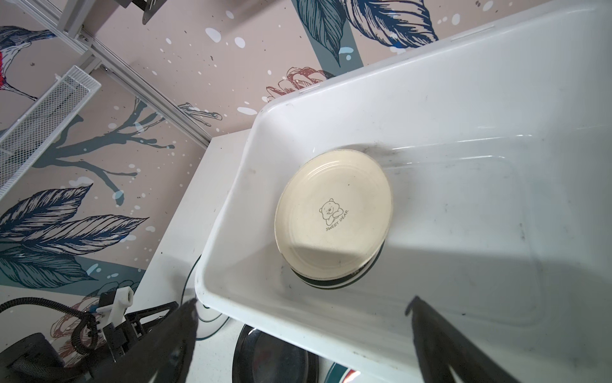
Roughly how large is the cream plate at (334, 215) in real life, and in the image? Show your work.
True span ≈ 19.5 cm
Opposite edges: (303, 275), (364, 154)
Span in the image = √((364 − 303)² + (275 − 154)²) = 136 px
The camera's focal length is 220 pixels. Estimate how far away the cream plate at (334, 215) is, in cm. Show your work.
Depth = focal length × true span / span in the image = 220 × 19.5 / 136 = 31.5 cm
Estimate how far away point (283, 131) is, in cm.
40.1
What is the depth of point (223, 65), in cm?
53.7
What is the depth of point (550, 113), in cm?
25.0
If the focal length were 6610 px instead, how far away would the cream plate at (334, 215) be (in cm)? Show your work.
Depth = focal length × true span / span in the image = 6610 × 19.5 / 136 = 947.8 cm
